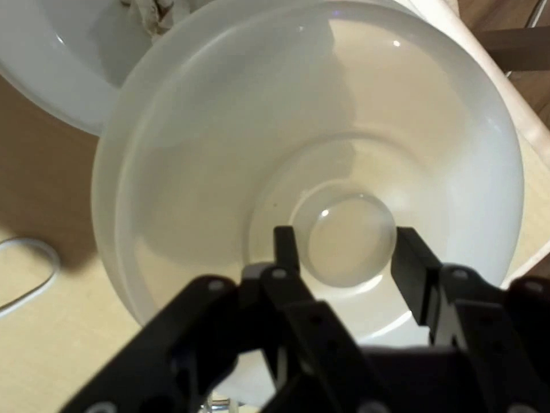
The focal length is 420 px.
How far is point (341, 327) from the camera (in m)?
0.094
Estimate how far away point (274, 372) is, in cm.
11.4
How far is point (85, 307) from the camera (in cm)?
39.8
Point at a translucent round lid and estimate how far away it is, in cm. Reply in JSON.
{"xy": [310, 118], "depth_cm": 17.0}
